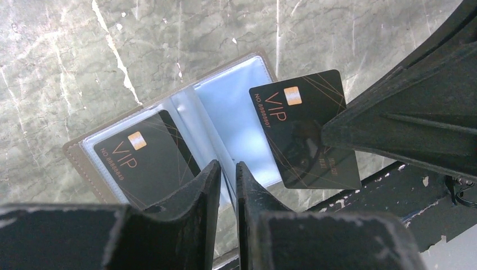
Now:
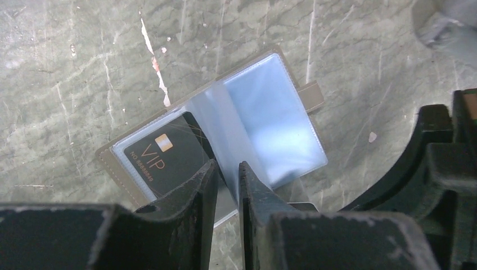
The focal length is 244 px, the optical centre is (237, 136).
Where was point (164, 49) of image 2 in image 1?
[119, 26]
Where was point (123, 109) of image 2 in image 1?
[80, 93]
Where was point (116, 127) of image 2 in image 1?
[74, 113]
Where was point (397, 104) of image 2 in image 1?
[374, 75]
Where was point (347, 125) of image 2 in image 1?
hidden
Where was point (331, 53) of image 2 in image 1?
[301, 24]
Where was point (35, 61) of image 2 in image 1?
out of view
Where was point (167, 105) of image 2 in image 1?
[131, 88]
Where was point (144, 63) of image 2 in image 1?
[98, 42]
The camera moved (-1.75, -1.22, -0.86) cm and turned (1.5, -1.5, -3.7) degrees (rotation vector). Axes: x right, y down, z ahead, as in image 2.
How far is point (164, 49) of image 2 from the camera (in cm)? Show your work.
In image 1: (119, 26)
Lens distortion: small
With the camera's turn undone = (119, 26) rotated by (-1.5, 1.5, 3.7) degrees = (135, 28)
Parallax in x = 135 - 164 = -29 px
Pixels from centre = 135 - 237 = -102 px
Depth = (focal length * move right - pixels from centre * move ahead) / parallax = (244 * (-1.75) - (-102) * (-0.86)) / (-29) = (-427 - 87.72) / (-29) = -514.72 / (-29) = 17.7 cm
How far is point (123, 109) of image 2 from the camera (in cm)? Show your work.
In image 1: (80, 93)
Lens distortion: small
With the camera's turn undone = (80, 93) rotated by (-1.5, 1.5, 3.7) degrees = (92, 91)
Parallax in x = 92 - 123 = -31 px
Pixels from centre = 92 - 237 = -145 px
Depth = (focal length * move right - pixels from centre * move ahead) / parallax = (244 * (-1.75) - (-145) * (-0.86)) / (-31) = (-427 - 124.7) / (-31) = -551.7 / (-31) = 17.8 cm
